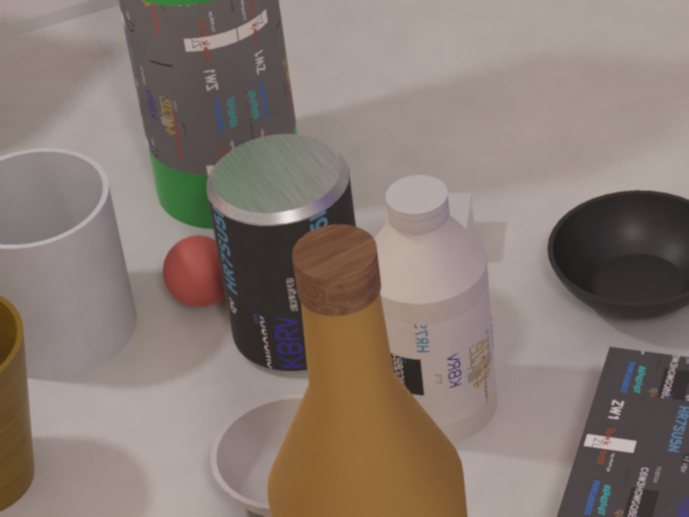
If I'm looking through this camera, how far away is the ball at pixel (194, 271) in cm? 118.1 cm
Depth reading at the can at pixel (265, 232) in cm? 109.2 cm
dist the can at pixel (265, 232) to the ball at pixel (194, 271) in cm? 10.1 cm
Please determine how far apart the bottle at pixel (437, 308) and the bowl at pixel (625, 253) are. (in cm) 19.0 cm
